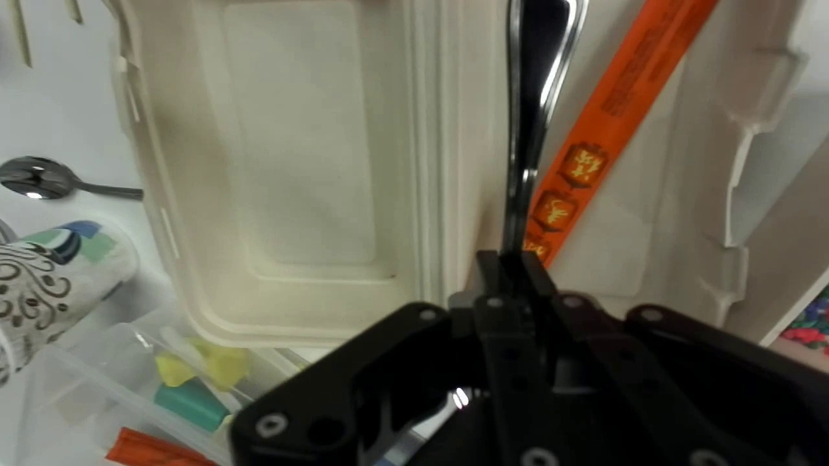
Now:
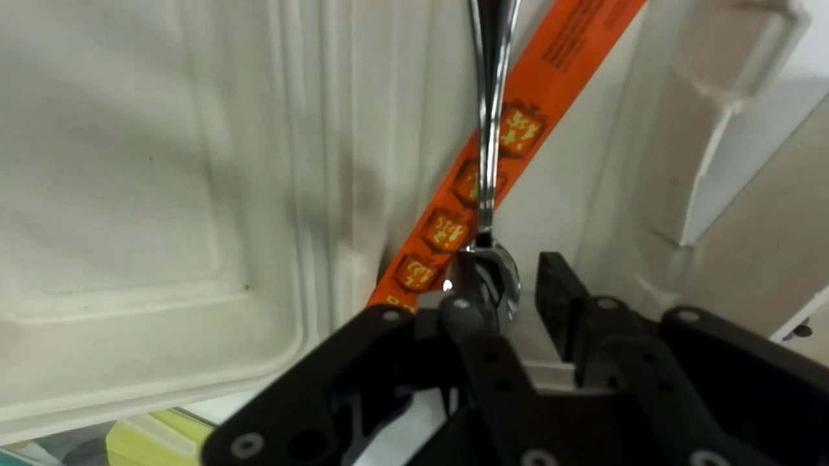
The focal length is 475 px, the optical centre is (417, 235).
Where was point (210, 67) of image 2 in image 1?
[363, 127]
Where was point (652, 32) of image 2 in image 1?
[689, 81]
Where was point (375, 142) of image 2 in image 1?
[476, 173]
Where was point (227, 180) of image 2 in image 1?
[370, 206]
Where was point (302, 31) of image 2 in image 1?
[426, 100]
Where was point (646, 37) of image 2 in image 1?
[685, 85]
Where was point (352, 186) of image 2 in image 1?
[459, 206]
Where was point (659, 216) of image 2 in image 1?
[710, 224]
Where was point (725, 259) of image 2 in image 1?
[779, 262]
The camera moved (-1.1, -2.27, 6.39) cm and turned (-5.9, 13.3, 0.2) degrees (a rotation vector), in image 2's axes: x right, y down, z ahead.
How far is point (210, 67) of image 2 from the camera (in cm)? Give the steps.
Match in image 1: (363, 127)
Lens distortion: small
With the camera's turn undone = (363, 127) rotated by (5.9, -13.3, -0.2) degrees = (242, 66)
Shift in x = 242 − 210 = 32 px
Pixels from centre = 242 − 417 = -175 px
Depth = (focal length × move right − pixels from centre × move ahead) / shift = (475 × (-1.1) − (-175) × 6.39) / 32 = (-522.5 − (-1118.25)) / 32 = 595.75 / 32 = 18.6 cm
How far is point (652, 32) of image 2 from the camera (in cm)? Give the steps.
Match in image 1: (689, 81)
Lens distortion: small
With the camera's turn undone = (689, 81) rotated by (5.9, -13.3, -0.2) degrees = (564, 42)
Shift in x = 564 − 652 = -88 px
Pixels from centre = 564 − 417 = 147 px
Depth = (focal length × move right − pixels from centre × move ahead) / shift = (475 × (-1.1) − 147 × 6.39) / (-88) = (-522.5 − 939.33) / (-88) = -1461.83 / (-88) = 16.6 cm
